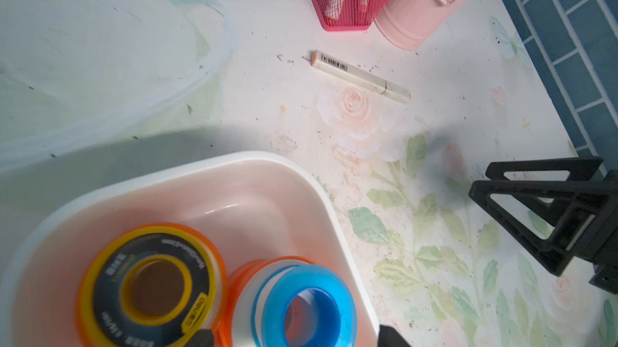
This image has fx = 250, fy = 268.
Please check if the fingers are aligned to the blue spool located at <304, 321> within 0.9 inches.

no

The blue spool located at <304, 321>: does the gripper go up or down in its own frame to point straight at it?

down

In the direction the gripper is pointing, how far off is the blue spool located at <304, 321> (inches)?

1.6 inches

